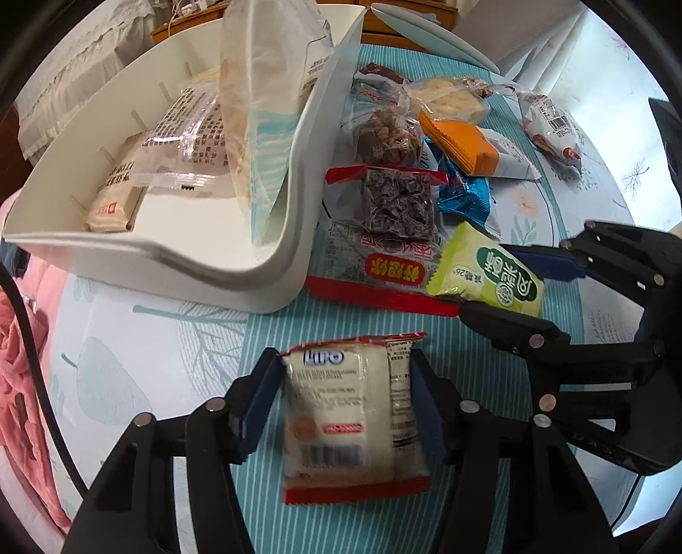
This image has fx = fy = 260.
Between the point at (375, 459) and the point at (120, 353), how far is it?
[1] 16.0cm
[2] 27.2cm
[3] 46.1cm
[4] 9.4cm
[1]

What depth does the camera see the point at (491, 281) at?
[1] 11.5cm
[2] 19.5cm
[1]

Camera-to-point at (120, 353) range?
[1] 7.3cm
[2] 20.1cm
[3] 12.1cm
[3]

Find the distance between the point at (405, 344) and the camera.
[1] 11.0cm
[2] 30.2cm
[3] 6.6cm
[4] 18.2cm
[1]

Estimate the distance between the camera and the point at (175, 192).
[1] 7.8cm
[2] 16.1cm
[2]

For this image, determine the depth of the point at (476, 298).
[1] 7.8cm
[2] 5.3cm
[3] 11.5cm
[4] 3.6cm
[3]

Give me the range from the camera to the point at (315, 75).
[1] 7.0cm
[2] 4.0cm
[1]

